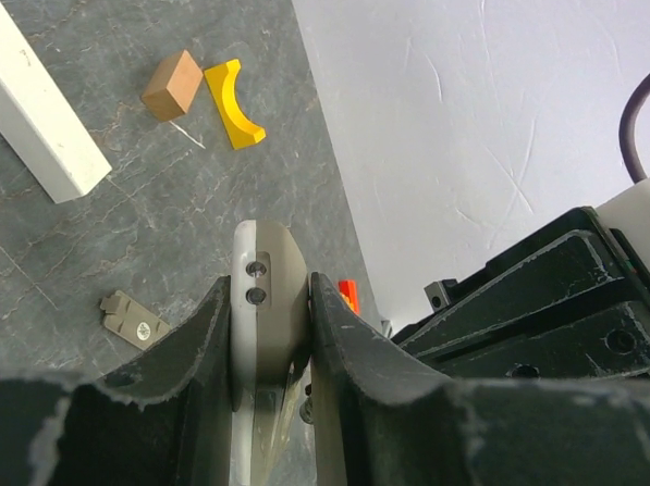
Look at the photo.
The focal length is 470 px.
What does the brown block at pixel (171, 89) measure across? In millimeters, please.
33 mm
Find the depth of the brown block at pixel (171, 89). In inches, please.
12.9 in
